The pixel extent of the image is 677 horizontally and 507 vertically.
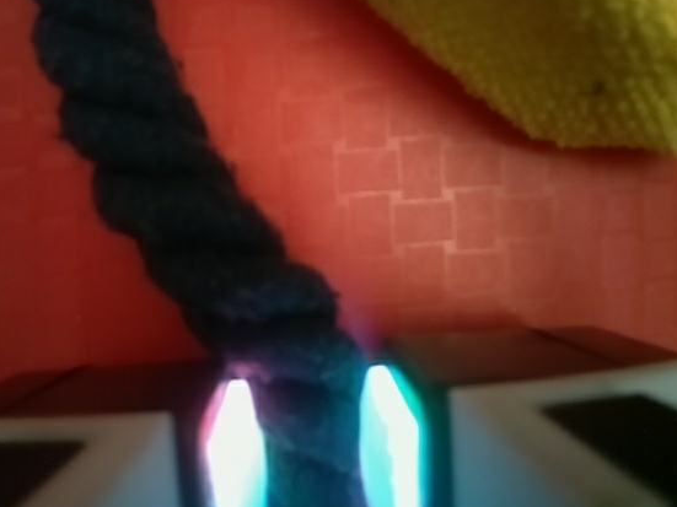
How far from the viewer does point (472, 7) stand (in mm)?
52

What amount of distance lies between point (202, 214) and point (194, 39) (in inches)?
1.08

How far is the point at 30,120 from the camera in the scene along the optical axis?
0.057 metres

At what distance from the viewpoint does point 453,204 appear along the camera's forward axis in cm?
6.6

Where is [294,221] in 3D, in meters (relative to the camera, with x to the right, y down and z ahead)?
(-0.007, -0.005, 0.064)

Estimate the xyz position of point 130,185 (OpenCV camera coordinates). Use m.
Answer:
(-0.031, -0.010, 0.058)

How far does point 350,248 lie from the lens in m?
0.065

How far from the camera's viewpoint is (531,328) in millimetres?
66

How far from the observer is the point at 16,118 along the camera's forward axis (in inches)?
2.23

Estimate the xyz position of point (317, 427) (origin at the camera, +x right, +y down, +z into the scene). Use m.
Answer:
(-0.003, 0.027, 0.062)

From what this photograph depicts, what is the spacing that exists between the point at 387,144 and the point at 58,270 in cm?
5.6

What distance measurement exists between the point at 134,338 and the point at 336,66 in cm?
5.4

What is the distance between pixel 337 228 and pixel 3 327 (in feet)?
0.188

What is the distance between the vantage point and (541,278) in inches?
2.66

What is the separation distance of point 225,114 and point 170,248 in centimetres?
2.2

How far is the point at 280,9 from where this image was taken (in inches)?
2.40

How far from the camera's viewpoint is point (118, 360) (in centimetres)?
6.2
